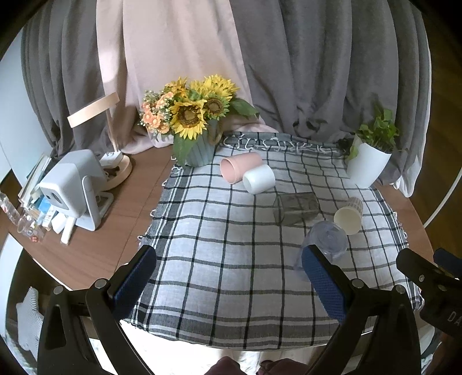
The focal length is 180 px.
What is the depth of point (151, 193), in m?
0.483
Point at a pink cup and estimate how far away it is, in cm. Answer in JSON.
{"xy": [233, 167], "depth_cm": 44.3}
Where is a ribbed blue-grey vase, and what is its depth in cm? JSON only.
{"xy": [201, 154], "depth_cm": 51.6}
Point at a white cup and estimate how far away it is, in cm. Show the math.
Location: (260, 178)
Edge pixels: (254, 168), (263, 191)
Apparent size = √((263 − 254)² + (191 − 168)²) = 25 px
Physical size ≈ 6.1 cm
Distance from the camera = focal length × physical size / apparent size = 180 × 6.1 / 25 = 43.9 cm
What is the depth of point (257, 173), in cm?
42.9
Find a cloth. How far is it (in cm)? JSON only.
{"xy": [225, 284], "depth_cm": 30.0}
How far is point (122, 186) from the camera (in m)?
0.509
